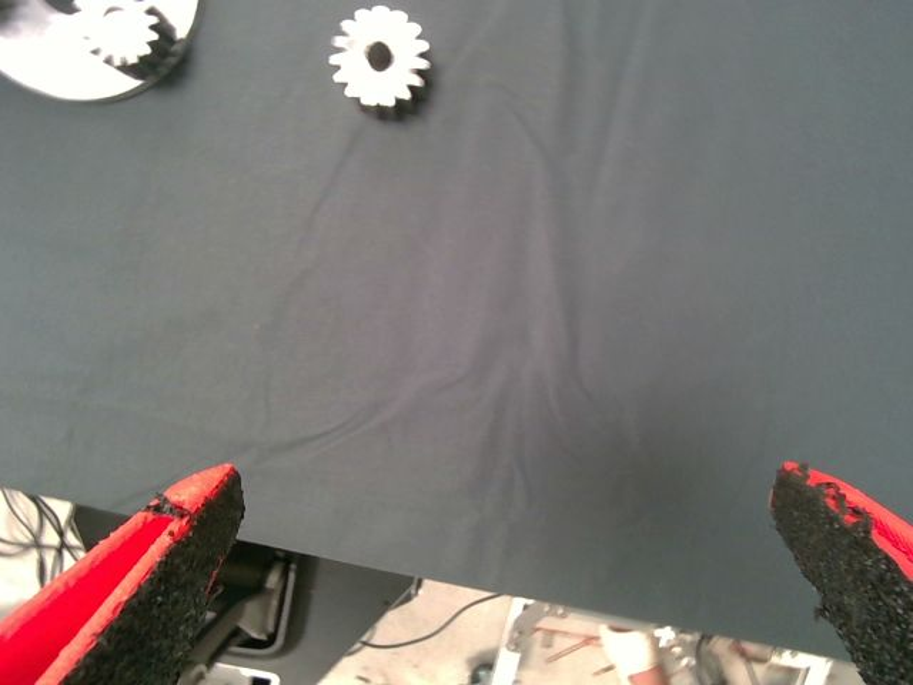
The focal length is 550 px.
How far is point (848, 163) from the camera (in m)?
0.336
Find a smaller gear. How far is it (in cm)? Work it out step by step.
Pixel: (381, 60)
Edges: (333, 43), (419, 69)
Size in pixels = √((419 - 333)² + (69 - 43)²) = 90 px
Actual size ≈ 4.8 cm
Depth = focal length · actual size / size in pixels = 550 · 4.8 / 90 = 29.3 cm
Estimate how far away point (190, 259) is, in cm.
33.8
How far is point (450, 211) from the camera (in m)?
0.338
